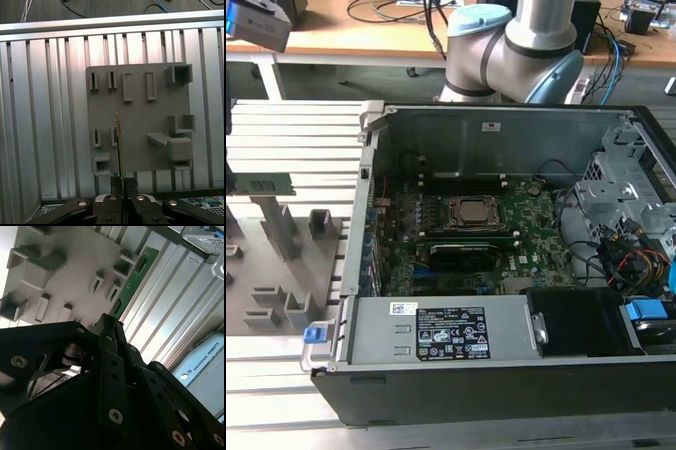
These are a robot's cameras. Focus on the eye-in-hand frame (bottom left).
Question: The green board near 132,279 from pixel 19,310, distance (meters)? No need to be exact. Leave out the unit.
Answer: 0.25

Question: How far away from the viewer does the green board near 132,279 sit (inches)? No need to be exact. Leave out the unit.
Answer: 6

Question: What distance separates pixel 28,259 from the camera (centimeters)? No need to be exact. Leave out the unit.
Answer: 20

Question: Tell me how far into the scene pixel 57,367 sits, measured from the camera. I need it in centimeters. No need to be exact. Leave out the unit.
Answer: 11

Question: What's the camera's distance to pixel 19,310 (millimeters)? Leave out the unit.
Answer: 327

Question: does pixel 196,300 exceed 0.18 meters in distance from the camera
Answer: yes

